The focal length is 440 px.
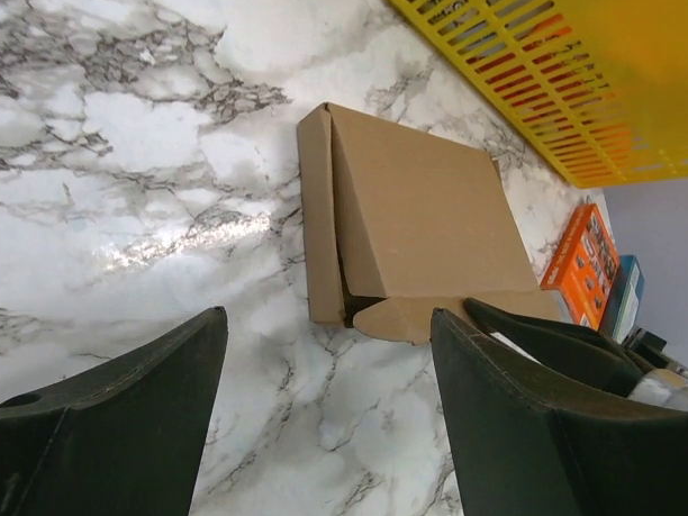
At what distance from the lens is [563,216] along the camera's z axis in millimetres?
558

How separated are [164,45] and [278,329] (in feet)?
0.570

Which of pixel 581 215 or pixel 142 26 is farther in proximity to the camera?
pixel 581 215

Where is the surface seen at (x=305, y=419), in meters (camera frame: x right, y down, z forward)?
(-0.024, 0.100, 0.271)

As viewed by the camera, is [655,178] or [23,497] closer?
[23,497]

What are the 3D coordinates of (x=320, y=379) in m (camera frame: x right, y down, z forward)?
(-0.015, 0.078, 0.282)

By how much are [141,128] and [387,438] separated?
0.254 m

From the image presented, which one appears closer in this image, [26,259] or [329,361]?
[26,259]

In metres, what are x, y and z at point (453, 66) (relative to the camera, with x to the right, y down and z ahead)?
(0.108, -0.188, 0.434)

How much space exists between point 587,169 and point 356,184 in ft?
1.279

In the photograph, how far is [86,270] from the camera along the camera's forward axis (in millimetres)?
204

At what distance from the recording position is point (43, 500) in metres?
0.064

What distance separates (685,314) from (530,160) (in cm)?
40.1

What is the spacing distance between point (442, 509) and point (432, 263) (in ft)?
0.679

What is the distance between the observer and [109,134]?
0.219 m

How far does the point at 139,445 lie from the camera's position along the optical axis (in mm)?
88

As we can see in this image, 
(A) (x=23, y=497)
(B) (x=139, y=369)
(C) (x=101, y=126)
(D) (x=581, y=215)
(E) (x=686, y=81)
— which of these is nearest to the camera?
(A) (x=23, y=497)

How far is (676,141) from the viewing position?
1.426 feet

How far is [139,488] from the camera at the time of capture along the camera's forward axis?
0.289ft

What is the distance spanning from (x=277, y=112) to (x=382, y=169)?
0.078 metres

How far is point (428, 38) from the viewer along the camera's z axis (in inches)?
16.20

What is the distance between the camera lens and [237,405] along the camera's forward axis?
244 mm

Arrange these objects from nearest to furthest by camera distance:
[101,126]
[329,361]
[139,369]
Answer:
[139,369]
[101,126]
[329,361]
